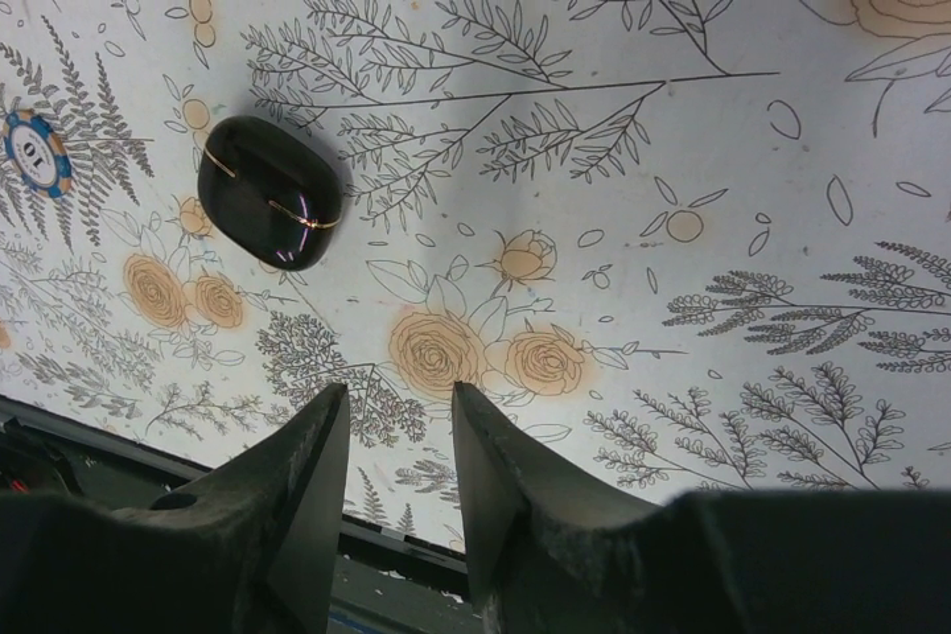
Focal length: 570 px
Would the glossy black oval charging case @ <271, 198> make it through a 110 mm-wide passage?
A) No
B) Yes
B)
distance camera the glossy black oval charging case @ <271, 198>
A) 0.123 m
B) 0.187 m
B)
